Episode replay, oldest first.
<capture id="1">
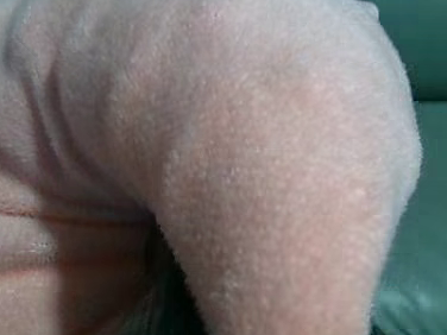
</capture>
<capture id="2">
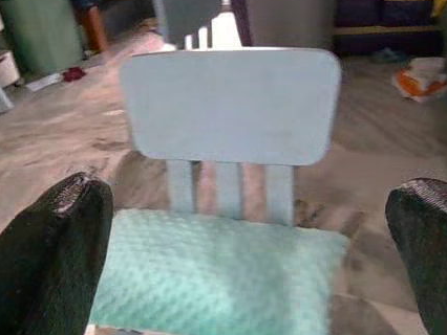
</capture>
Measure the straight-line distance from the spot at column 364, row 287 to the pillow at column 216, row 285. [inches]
20.9
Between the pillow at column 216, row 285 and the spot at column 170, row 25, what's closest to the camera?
pillow at column 216, row 285
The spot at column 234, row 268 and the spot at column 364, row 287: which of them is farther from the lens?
spot at column 364, row 287
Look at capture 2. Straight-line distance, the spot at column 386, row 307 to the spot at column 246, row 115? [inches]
23.2
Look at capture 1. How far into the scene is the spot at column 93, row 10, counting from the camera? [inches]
3.5
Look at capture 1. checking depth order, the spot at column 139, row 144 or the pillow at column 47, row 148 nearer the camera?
spot at column 139, row 144
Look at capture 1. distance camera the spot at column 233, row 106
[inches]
2.4
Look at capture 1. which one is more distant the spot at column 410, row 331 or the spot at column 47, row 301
spot at column 410, row 331
